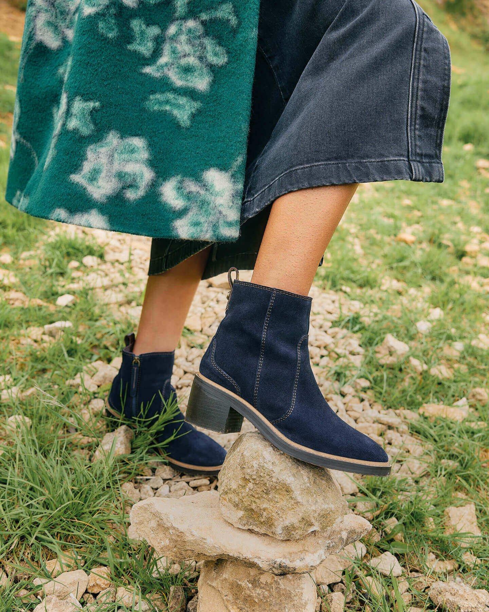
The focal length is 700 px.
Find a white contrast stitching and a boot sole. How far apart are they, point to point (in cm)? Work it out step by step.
White contrast stitching: at (263, 347), depth ≈ 84.7 cm
Boot sole: at (236, 408), depth ≈ 86.5 cm
Offset in the image plane ≈ 8.2 cm
Depth offset = 86.5 − 84.7 = 1.8 cm
Distance = √(offset in the image plane² + depth offset²) = √(8.2² + 1.8²) = 8.4 cm
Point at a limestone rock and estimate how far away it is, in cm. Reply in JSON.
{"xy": [230, 540], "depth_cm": 81.7}
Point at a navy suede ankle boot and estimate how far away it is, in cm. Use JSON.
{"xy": [275, 384], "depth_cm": 84.2}
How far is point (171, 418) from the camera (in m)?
1.05
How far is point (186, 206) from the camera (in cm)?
83.9
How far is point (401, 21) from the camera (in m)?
0.77
